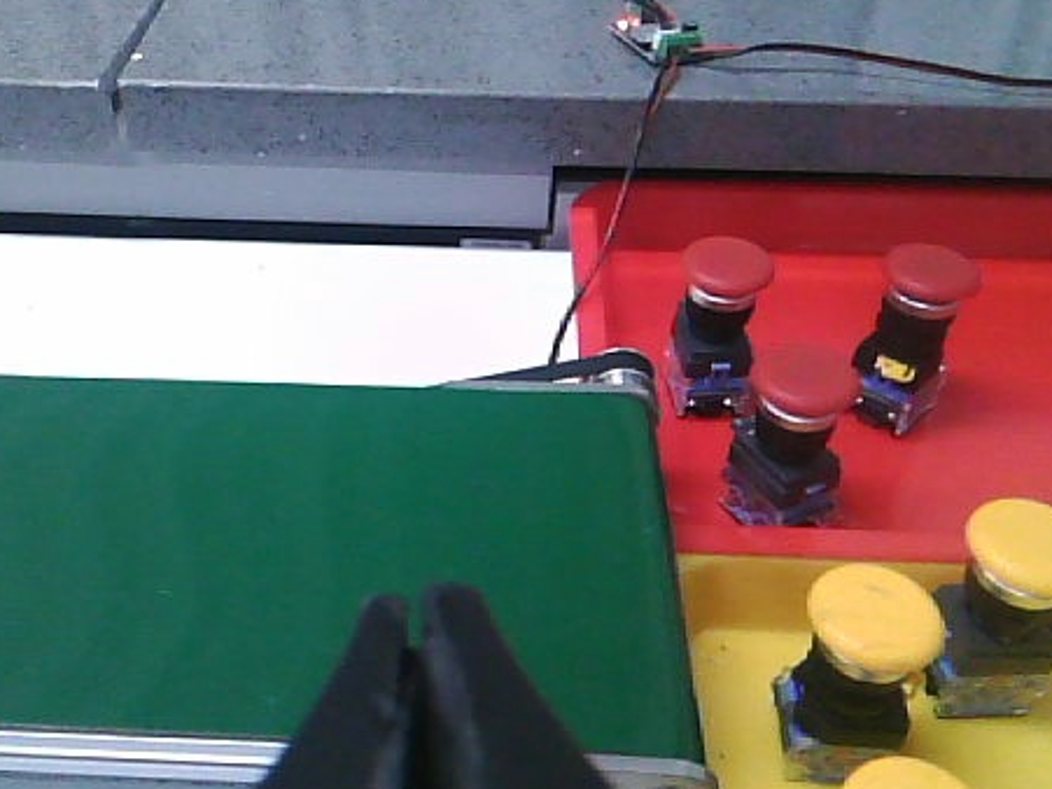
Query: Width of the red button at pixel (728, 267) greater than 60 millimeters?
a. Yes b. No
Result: b. No
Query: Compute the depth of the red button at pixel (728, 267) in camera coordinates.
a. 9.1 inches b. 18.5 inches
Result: b. 18.5 inches
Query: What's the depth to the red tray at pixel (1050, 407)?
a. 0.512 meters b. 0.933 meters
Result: a. 0.512 meters
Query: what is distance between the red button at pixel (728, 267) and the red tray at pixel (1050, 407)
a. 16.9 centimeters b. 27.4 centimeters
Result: a. 16.9 centimeters
